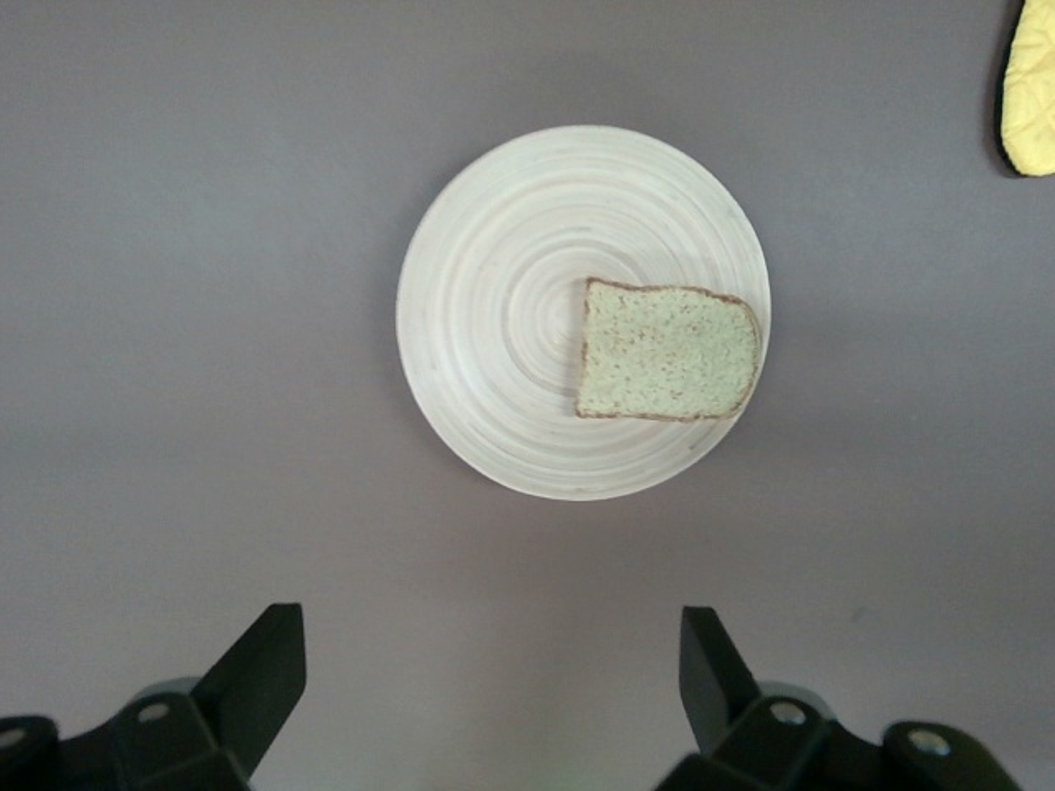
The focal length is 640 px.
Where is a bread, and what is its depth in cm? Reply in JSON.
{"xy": [671, 353], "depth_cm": 52.3}
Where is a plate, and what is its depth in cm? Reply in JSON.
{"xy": [566, 205], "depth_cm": 51.5}
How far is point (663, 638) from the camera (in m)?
0.620
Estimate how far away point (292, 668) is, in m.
0.145
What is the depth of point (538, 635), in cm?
61.4
